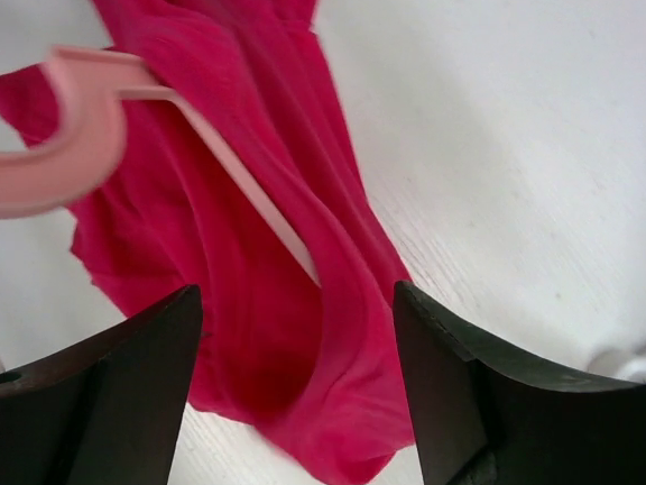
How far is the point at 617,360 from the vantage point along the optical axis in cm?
32.8

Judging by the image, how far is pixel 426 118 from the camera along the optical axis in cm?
35.5

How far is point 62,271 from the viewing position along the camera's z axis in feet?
1.06

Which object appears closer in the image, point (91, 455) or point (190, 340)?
point (91, 455)

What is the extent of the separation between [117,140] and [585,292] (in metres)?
0.35

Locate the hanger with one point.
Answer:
(92, 130)

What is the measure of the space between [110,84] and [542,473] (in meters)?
0.15

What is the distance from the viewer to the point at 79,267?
325 mm

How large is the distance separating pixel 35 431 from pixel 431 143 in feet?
1.10

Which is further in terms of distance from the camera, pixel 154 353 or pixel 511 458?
pixel 154 353

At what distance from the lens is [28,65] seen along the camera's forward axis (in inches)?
13.21

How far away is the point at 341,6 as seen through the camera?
359mm

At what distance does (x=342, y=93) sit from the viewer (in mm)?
352

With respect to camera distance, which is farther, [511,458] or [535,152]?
[535,152]

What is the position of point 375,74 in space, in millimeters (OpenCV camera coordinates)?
(42, -135, 355)

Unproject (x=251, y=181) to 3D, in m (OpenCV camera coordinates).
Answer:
(-0.029, -0.025, 0.182)

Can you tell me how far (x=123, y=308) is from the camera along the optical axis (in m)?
0.31

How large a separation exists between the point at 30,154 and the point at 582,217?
1.228 ft

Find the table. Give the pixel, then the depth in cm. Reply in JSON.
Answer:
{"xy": [535, 130], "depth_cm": 36.0}
